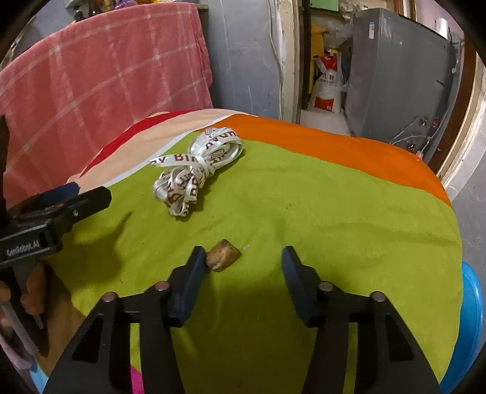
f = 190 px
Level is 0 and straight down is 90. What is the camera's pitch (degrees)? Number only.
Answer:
51
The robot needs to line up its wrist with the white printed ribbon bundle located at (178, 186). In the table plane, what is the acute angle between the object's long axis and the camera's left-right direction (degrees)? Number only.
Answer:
58
